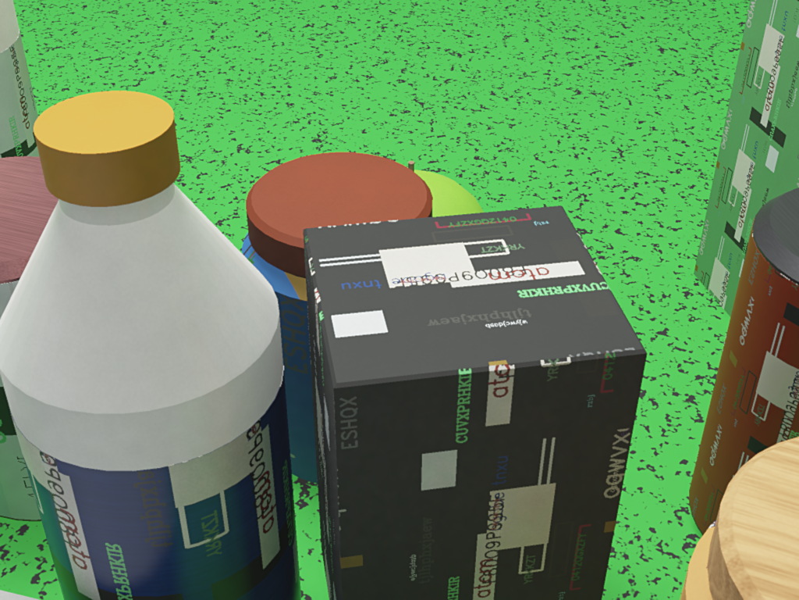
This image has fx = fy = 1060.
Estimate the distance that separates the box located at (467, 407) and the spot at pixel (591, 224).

Approximately 0.31 m

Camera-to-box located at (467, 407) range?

Approximately 0.25 m

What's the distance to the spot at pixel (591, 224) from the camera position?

Approximately 0.54 m

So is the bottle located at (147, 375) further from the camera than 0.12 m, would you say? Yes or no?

Yes

